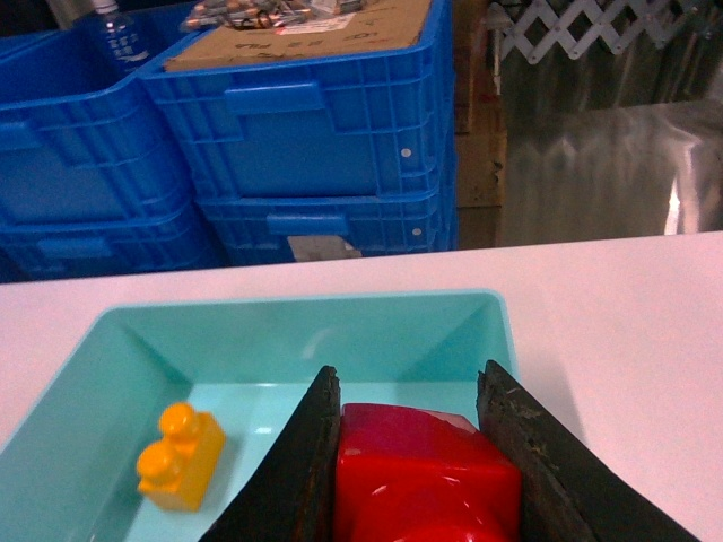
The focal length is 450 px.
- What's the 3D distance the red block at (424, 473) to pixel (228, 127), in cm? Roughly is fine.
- 51 cm.
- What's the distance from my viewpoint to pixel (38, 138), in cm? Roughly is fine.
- 50 cm.
